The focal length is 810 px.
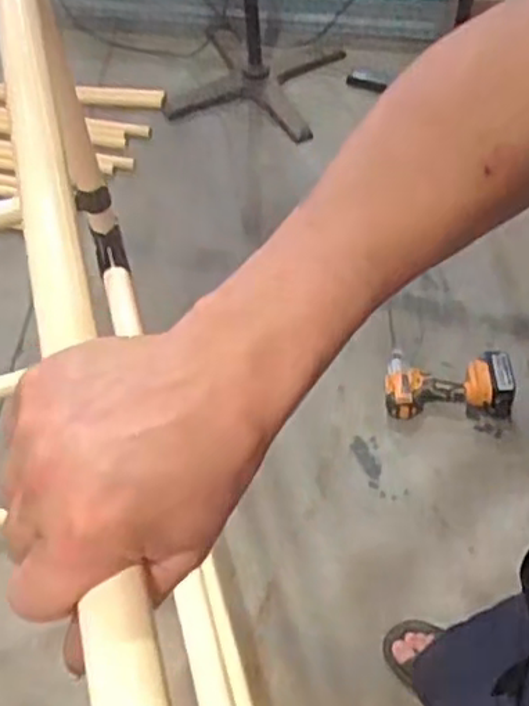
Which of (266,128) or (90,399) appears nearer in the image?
(90,399)

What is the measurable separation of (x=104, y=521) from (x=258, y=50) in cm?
266.4

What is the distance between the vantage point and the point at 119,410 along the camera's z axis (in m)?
0.308

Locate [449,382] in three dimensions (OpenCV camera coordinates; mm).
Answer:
(387, 62, 1670)

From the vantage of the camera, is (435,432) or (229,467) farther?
(435,432)

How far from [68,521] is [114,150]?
2077 millimetres

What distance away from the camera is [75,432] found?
0.987ft

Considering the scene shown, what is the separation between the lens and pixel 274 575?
4.795ft

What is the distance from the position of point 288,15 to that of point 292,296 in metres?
2.570

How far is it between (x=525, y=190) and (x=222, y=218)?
184.3cm

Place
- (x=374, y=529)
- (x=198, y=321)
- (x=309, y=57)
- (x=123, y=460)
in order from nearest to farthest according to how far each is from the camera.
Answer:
(x=123, y=460) → (x=198, y=321) → (x=374, y=529) → (x=309, y=57)

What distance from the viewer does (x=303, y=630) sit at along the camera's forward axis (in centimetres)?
141.6

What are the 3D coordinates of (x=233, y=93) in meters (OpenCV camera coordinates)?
(-0.091, -0.765, 2.387)

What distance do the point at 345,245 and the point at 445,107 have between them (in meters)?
0.082

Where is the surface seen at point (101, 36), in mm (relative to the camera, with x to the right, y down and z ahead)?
(-533, -1041, 2685)

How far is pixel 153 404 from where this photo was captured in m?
0.312

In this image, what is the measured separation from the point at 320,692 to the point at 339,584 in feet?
0.617

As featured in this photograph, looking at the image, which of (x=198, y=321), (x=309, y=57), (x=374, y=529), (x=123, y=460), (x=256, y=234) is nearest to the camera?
(x=123, y=460)

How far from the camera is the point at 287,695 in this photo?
1.352m

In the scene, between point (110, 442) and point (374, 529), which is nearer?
point (110, 442)

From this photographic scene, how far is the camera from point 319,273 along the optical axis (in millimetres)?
338

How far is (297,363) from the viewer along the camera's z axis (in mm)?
330

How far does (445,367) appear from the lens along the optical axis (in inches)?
68.17
